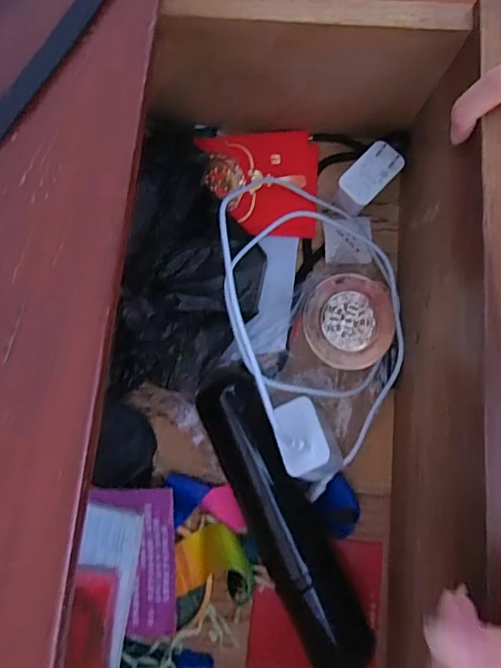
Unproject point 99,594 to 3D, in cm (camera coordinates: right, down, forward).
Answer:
(-10.3, 16.5, 39.4)

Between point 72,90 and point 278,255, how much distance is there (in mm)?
241

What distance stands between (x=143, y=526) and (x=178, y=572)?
0.043m

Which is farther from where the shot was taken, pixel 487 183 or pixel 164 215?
pixel 164 215

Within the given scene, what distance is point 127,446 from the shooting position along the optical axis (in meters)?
0.389

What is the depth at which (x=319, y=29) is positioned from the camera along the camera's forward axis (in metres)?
0.221

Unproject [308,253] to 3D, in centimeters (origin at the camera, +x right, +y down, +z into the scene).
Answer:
(4.9, -7.3, 38.4)

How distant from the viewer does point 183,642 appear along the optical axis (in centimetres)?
40.7

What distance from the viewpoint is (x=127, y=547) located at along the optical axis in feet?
1.273

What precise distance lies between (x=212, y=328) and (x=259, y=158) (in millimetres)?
145

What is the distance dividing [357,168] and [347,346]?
0.425ft

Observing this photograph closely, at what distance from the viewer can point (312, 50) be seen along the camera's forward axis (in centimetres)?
24.4

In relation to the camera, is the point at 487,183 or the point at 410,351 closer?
the point at 487,183

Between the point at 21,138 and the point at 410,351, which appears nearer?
the point at 21,138

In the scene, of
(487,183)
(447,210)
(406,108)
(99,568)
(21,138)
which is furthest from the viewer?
(99,568)

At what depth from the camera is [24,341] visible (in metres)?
0.173

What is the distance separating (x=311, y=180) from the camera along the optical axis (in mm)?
368

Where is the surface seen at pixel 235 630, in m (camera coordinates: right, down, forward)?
(-0.008, 0.195, 0.407)

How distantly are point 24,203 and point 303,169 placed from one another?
254 mm

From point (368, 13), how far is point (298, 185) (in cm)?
16.1

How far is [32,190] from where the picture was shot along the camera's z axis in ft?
0.546

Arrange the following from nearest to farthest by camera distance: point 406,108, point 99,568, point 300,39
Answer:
point 300,39 → point 406,108 → point 99,568

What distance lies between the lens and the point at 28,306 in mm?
172
